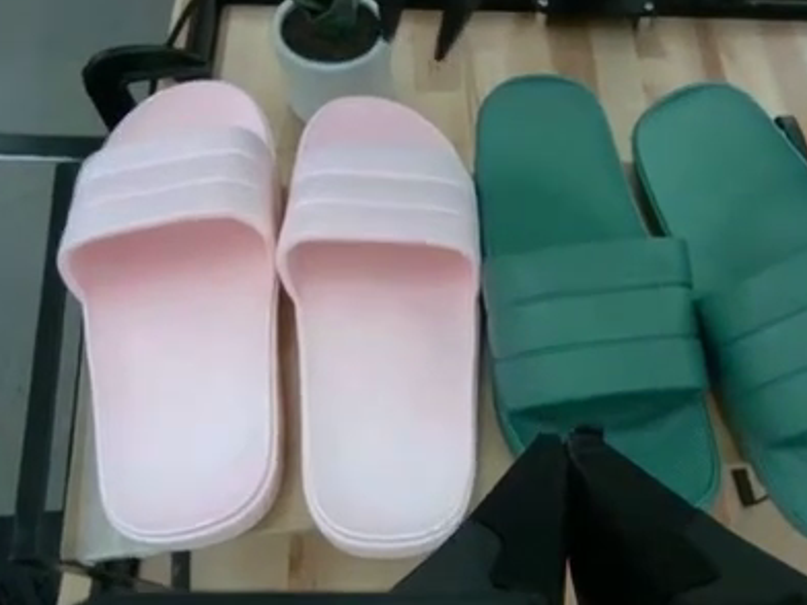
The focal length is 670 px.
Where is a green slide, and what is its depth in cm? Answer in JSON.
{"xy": [595, 348], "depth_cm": 30.3}
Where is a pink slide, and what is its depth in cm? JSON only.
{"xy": [165, 256], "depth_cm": 30.8}
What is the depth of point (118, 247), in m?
0.295
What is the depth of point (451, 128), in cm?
61.0
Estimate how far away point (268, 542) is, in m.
0.445
